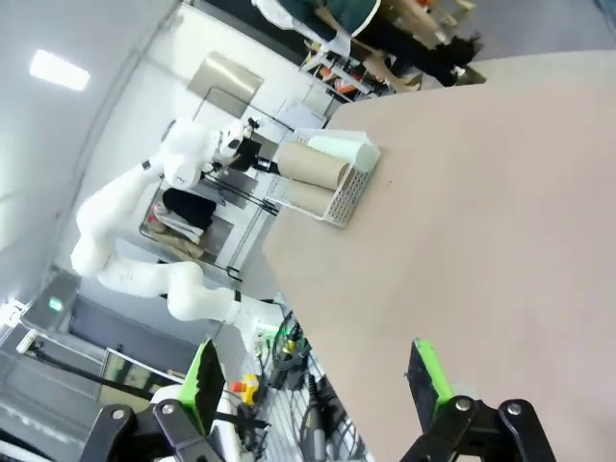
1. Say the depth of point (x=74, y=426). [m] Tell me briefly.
Looks like 2.24 m.
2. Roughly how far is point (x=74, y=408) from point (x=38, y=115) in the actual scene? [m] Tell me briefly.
I get 2.50 m.
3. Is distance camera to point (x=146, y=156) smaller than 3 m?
No
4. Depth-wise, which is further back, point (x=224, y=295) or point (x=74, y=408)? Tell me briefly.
Point (x=74, y=408) is deeper.
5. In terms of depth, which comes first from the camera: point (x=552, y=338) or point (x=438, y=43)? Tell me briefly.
It's point (x=552, y=338).
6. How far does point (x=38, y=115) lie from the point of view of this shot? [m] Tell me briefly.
Close to 1.92 m.
